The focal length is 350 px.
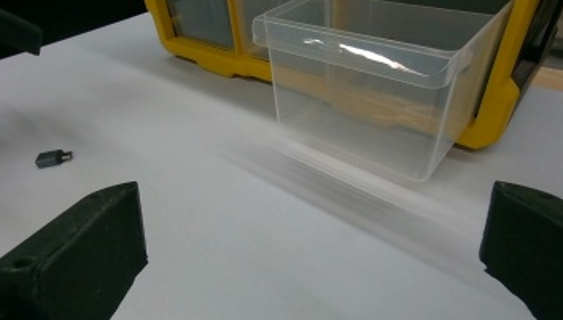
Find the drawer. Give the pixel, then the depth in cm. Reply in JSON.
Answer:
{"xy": [374, 91], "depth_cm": 19.0}

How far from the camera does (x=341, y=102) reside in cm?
20.8

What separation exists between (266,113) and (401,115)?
15.7 cm

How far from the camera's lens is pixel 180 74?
41.0 centimetres

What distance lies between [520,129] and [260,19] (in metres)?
0.219

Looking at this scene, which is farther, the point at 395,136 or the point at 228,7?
the point at 228,7

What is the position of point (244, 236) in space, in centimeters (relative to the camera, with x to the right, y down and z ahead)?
(-2.3, 4.7, 20.9)

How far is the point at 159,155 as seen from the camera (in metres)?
0.284

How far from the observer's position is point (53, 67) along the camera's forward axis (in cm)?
46.3

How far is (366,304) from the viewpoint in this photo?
0.551 feet

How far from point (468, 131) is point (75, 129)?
0.338 meters

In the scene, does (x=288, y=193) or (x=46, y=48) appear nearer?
(x=288, y=193)

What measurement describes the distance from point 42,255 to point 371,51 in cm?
15.4

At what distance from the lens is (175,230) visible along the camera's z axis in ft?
0.715

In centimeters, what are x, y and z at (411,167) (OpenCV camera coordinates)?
(7.5, 0.5, 20.0)

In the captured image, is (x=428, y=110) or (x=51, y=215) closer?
(x=428, y=110)

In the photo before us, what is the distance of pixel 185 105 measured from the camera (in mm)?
346

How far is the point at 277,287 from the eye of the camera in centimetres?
18.0
